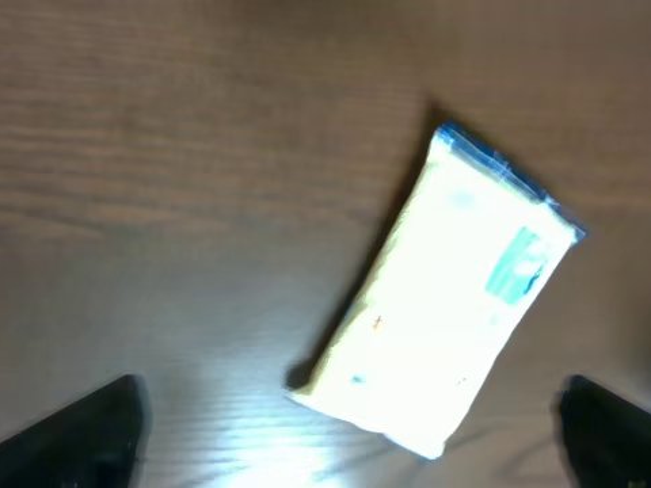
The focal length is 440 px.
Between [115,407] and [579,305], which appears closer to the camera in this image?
[115,407]

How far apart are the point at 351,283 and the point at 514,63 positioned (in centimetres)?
21.1

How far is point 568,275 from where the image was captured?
36.1 centimetres

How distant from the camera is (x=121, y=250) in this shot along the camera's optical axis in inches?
11.89

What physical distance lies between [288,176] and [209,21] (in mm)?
113

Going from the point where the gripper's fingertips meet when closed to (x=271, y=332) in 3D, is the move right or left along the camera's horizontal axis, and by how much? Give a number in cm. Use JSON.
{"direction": "left", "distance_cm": 4.3}

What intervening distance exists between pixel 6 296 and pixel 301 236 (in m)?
0.196

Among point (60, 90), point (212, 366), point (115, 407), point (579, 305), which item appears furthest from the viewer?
point (579, 305)

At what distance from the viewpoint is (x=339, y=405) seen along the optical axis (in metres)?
0.315

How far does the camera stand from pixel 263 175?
31.1 centimetres

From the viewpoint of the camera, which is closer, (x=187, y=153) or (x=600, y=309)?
(x=187, y=153)

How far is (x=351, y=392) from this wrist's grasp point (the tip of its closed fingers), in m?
0.229

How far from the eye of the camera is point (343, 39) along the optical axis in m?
0.308

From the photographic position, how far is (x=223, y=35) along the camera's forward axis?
295 mm

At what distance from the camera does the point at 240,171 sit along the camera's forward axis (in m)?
0.308

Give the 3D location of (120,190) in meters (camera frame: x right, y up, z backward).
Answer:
(-0.135, 0.035, -0.297)

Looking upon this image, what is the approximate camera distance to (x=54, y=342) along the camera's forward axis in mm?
303

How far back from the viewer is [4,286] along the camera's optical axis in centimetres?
29.3

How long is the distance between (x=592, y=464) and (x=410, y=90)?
0.944 feet

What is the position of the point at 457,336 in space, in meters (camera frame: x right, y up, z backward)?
(0.096, -0.068, -0.315)

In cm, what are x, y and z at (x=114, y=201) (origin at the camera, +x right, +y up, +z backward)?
(-13.9, 2.8, -29.7)

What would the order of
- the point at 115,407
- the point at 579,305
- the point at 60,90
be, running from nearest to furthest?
the point at 115,407 < the point at 60,90 < the point at 579,305

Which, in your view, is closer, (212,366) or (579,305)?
(212,366)

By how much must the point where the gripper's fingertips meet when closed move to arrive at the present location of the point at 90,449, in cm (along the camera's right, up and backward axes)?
(-4.7, -0.4, 1.3)

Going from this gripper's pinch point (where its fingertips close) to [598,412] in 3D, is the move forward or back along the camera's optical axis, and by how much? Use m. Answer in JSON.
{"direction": "back", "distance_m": 0.020}

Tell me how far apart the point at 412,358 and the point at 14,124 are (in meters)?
0.303

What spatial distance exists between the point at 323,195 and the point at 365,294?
77 millimetres
